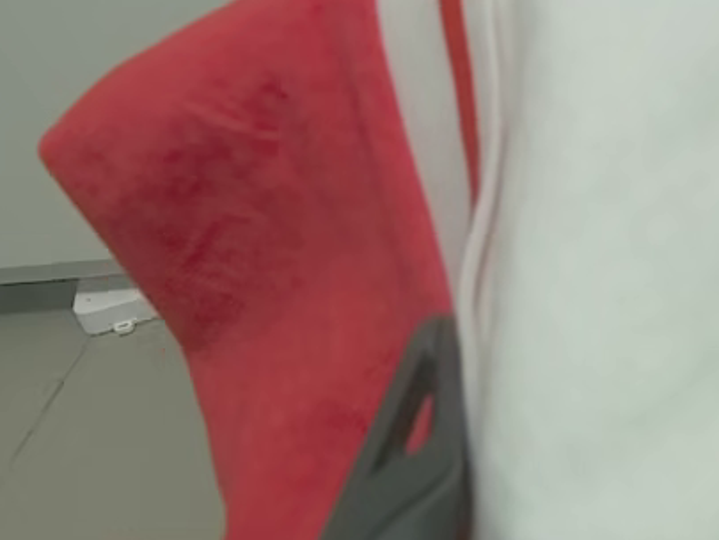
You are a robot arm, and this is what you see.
The spot at pixel 270,71 sits 123 mm from the camera.
As the crow flies, the spot at pixel 102,308 to the spot at pixel 315,15 is 896 mm.
The spot at pixel 315,15 sits 116 mm from the camera.
The vector from the spot at pixel 284,66 to the spot at pixel 82,66 has a length of 713 mm.
The depth of the spot at pixel 284,66 is 121 mm.
